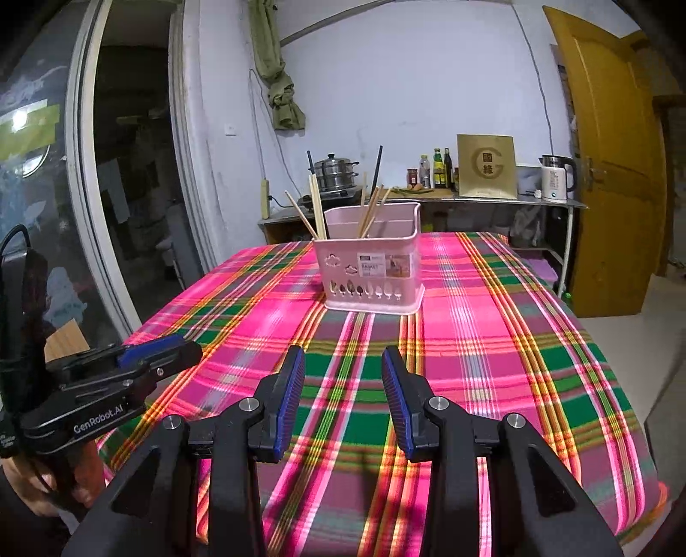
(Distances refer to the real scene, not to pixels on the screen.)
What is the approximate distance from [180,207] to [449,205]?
1.827 m

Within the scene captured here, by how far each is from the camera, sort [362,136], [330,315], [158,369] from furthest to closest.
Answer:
[362,136] → [330,315] → [158,369]

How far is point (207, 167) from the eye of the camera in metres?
1.115

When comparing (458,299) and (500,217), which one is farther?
(500,217)

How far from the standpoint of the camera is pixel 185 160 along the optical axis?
43.20 inches

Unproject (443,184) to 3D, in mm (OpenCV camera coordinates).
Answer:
(623, -627, 1439)

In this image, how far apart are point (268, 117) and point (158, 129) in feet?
6.144

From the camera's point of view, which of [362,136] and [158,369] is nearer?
[158,369]

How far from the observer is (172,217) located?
168.4 cm

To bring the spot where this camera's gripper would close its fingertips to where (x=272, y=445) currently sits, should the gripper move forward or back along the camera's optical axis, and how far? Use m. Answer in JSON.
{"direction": "back", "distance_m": 0.067}

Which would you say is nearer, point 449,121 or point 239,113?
point 239,113

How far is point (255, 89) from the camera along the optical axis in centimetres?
125.0

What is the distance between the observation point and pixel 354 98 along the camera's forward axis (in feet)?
4.637

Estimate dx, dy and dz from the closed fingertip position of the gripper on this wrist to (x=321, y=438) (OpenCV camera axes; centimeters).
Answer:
(-1.8, 9.4, 7.3)

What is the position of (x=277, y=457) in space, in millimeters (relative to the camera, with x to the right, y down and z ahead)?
(-18, 49, 63)

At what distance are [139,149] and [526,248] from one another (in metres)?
3.700

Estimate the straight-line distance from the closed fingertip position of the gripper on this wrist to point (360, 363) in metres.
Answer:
0.164

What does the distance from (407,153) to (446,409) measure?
1711mm

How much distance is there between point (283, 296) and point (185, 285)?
83.55 inches

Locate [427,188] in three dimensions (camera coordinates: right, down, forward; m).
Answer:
(0.501, -0.573, 1.399)

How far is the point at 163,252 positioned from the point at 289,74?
201.3 cm

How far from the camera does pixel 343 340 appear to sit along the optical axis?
328 mm

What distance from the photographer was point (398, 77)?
125.5 centimetres

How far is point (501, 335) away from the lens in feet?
0.905

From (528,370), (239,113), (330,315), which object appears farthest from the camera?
(239,113)

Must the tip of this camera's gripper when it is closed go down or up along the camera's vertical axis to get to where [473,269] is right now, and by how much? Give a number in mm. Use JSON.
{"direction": "up", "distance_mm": 71}

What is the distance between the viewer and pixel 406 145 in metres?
1.460
